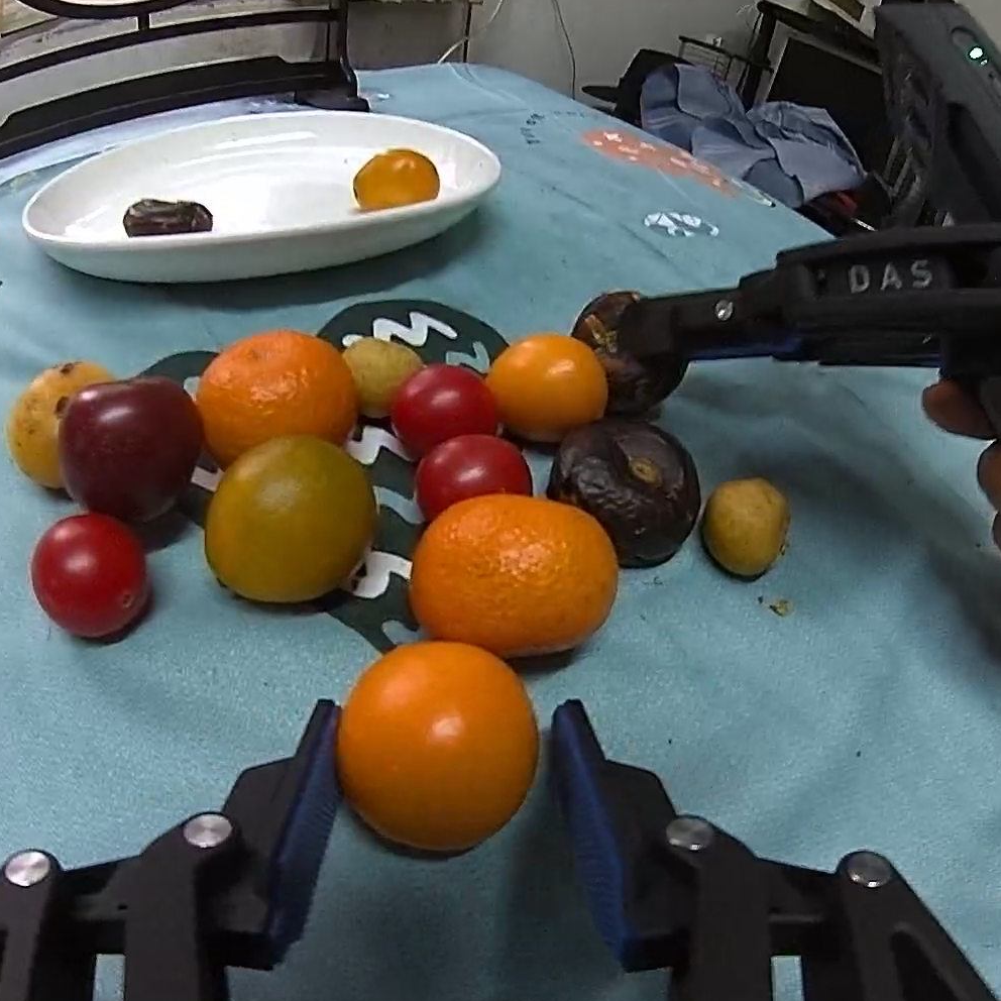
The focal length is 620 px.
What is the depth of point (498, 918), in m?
0.107
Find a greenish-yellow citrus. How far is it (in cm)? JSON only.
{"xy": [290, 519], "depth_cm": 13.0}
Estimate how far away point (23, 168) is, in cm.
36.0
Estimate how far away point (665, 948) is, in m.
0.062
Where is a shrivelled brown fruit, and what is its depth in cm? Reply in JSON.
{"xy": [626, 491], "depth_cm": 15.7}
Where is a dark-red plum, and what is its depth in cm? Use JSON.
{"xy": [131, 447], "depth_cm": 13.2}
